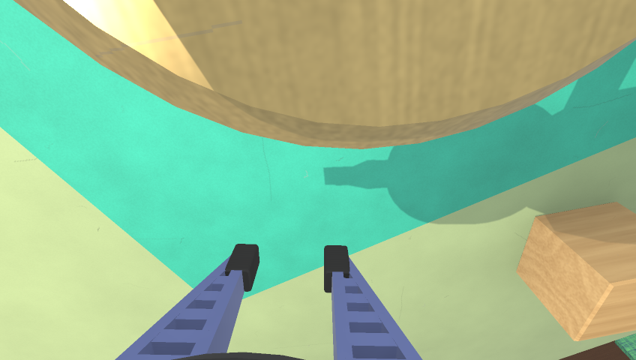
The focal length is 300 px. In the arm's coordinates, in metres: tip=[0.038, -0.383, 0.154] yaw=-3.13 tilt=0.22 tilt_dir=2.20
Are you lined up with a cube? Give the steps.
Cube: pixel (584, 268)
Spot straight below the gripper: (286, 164)
Offset right in the picture ≈ 0.170 m
Offset up in the picture ≈ -0.056 m
Picture right, in the arm's axes = (cos(yaw), sin(yaw)) = (cos(-3.13), sin(-3.13)) = (-1.000, -0.012)
Picture up, in the arm's axes = (-sin(yaw), cos(yaw)) = (0.012, -1.000)
Move = offset right * picture right + offset up * picture up = 0.170 * (-1.000, -0.012) + (-0.056) * (0.012, -1.000) = (-0.171, 0.054) m
Target = tip + move = (0.038, -0.383) + (-0.171, 0.054) = (-0.133, -0.329) m
Distance to move = sqrt((-0.171)^2 + 0.054^2) = 0.179 m
Lined up (within 0.02 m)? 0.179 >= 0.02, so no
